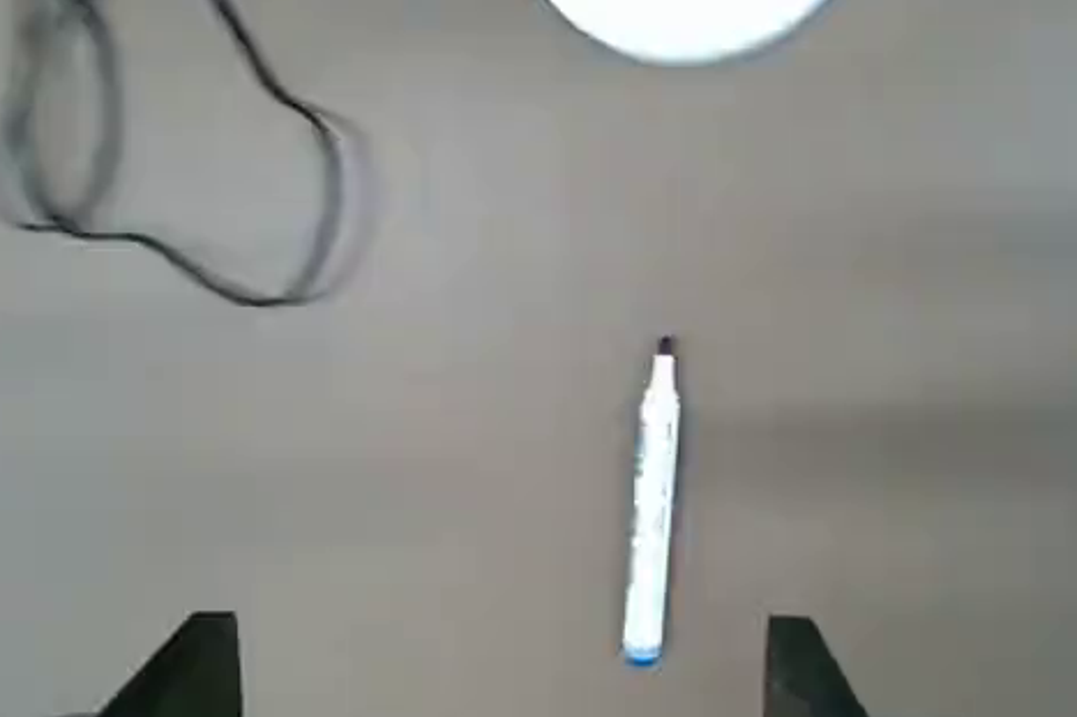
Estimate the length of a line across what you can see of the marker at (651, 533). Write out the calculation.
True size ~ 13.7 cm
Opposite edges: (642, 665), (665, 336)
Apparent size = sqrt((665 - 642)**2 + (665 - 336)**2) = 330 px
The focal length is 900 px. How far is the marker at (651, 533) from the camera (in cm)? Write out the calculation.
Distance = focal length * true size / apparent size = 900 * 13.7 / 330 = 37.4 cm
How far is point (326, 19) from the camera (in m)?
0.375
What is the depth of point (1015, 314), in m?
0.340
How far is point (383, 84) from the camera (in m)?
0.374
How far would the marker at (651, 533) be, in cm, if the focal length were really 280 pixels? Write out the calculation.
Distance = focal length * true size / apparent size = 280 * 13.7 / 330 = 11.6 cm
